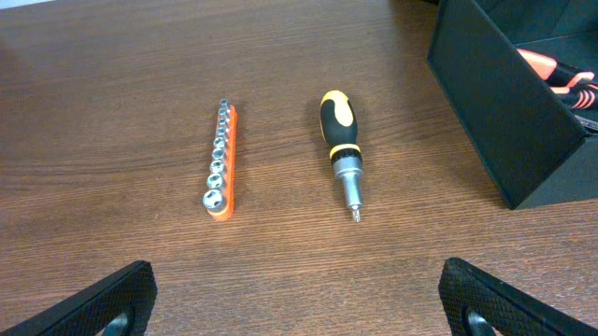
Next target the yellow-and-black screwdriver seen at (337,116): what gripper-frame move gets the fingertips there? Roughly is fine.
Right by 0.03 m, then up by 0.00 m, then forward by 0.17 m
